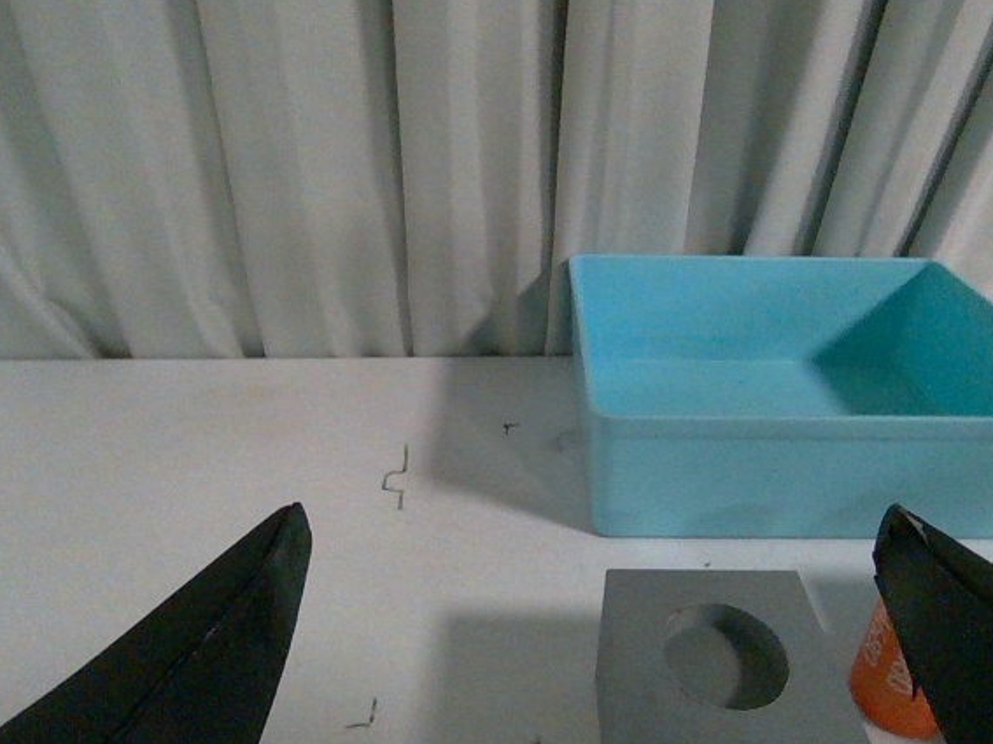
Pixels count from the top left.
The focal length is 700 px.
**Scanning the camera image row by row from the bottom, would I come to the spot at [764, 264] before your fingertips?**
No.

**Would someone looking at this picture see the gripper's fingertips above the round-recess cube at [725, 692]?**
Yes.

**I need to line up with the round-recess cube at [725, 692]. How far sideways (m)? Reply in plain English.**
In the left-right direction, the round-recess cube at [725, 692] is displaced from the claw by 0.078 metres to the right.

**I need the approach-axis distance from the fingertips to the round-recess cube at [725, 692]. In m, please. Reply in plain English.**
Only counting the approach direction, the round-recess cube at [725, 692] is forward of the fingertip plane by 0.103 metres.

